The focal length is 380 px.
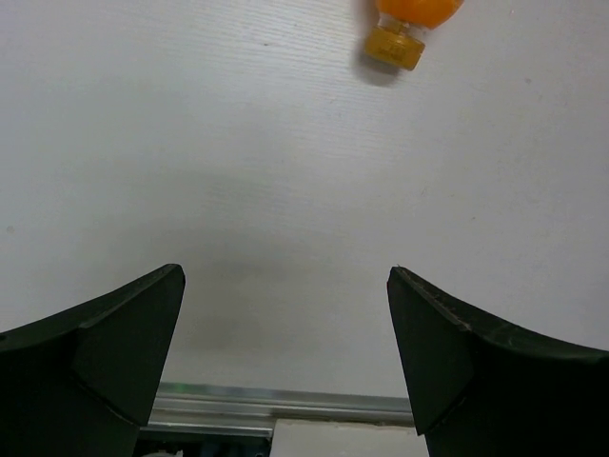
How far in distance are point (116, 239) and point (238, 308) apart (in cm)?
11.6

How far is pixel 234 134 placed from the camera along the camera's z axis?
289mm

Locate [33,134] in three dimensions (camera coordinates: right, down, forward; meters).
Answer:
(-0.196, -0.073, 0.275)

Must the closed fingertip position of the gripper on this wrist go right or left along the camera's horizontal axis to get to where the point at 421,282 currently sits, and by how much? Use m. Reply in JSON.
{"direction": "right", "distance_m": 0.046}

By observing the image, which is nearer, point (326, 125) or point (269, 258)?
point (326, 125)

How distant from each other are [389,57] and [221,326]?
0.252 meters

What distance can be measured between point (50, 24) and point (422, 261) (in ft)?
1.112

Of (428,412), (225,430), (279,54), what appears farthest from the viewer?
(225,430)

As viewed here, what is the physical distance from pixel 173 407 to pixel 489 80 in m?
0.400

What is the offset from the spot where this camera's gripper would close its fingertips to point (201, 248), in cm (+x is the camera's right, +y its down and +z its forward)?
(-7.4, -0.4, 16.0)

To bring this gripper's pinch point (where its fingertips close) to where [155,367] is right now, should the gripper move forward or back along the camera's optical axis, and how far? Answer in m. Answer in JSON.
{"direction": "back", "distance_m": 0.026}

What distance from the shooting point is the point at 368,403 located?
1.195ft

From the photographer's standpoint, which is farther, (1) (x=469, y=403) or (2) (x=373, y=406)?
(2) (x=373, y=406)

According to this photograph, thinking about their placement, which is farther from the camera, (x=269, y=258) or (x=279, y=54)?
(x=269, y=258)

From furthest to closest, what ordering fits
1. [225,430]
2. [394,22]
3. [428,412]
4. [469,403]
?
1. [225,430]
2. [394,22]
3. [428,412]
4. [469,403]

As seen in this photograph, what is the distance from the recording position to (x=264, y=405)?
1.177ft

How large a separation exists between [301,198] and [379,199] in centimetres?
6.6

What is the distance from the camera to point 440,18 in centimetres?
24.5

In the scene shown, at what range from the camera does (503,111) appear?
0.305 metres

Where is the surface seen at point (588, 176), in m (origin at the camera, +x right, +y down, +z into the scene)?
(0.258, -0.049, 0.327)

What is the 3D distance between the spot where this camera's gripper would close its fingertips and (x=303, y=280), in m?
0.178

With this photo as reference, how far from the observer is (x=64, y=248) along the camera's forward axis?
0.979ft

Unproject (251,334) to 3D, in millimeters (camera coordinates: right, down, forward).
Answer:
(-41, 91, 333)

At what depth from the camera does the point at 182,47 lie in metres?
0.270

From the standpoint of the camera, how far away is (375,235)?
12.64 inches

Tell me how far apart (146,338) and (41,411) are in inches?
1.81

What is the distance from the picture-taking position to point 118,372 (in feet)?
0.319
